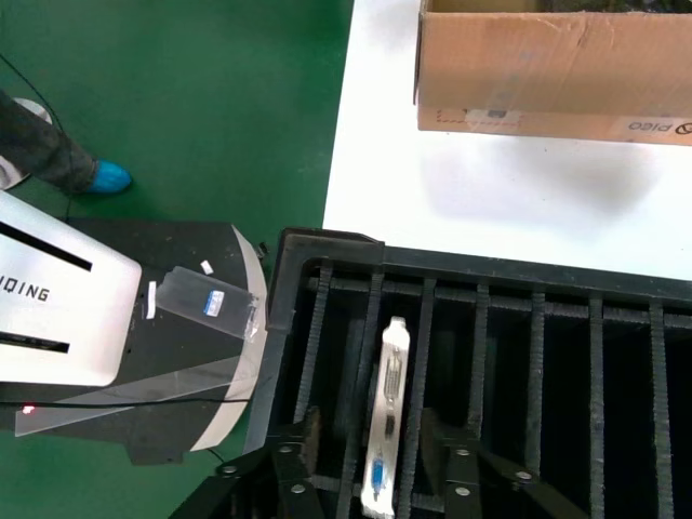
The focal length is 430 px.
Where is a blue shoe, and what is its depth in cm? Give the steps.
Pixel: (103, 176)
Edge pixels: (106, 194), (117, 165)
Apparent span = sqrt((117 - 106)**2 + (194 - 165)**2) = 31 px
Actual span ~ 9.8 cm
Depth = focal length * actual span / apparent span = 430 * 9.8 / 31 = 135.9 cm
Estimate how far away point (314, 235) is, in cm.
31.2
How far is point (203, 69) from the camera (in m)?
1.46
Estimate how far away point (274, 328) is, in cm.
29.4
